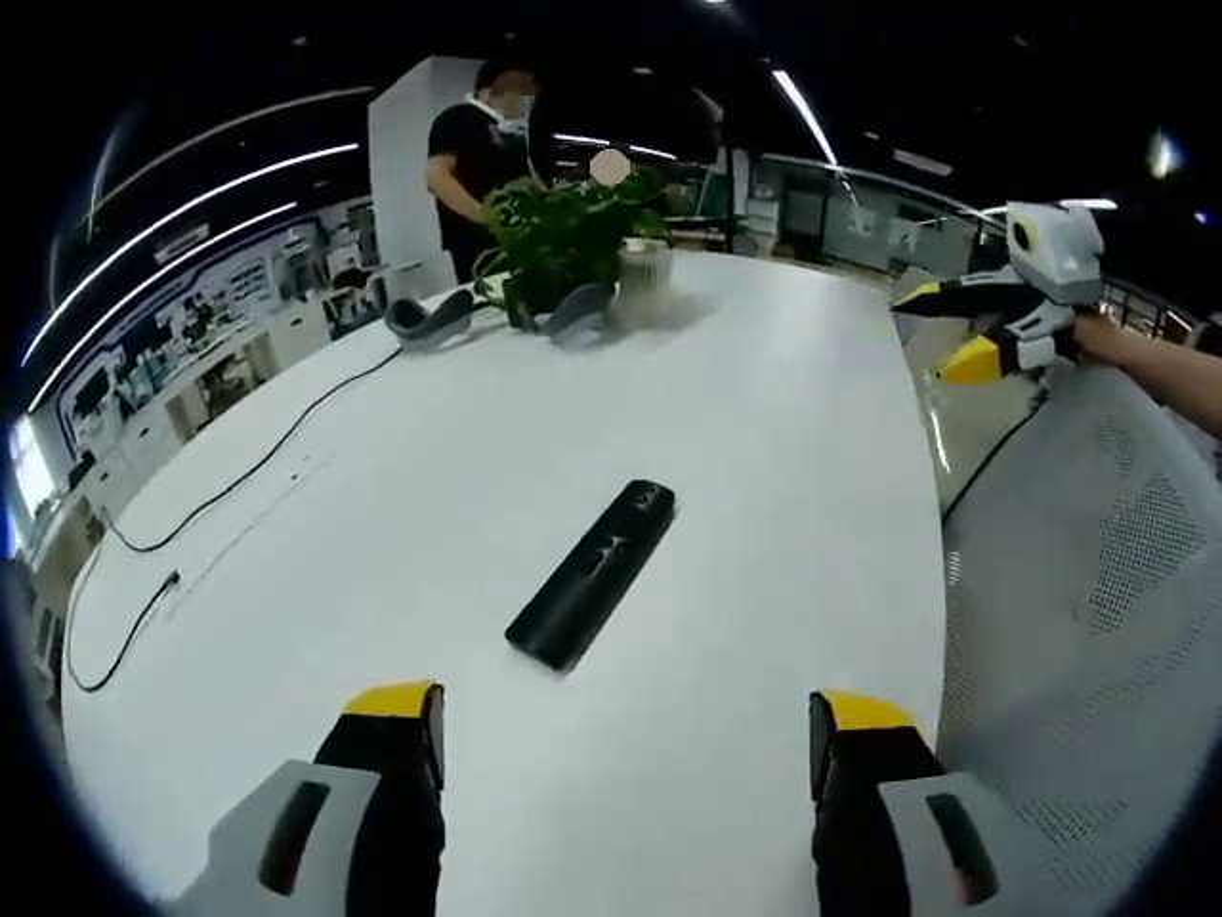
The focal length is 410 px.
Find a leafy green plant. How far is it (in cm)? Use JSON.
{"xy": [562, 234], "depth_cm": 50.7}
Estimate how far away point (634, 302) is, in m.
0.574
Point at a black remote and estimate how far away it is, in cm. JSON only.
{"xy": [558, 625], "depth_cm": 20.6}
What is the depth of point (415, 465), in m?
0.337
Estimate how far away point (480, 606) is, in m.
0.228
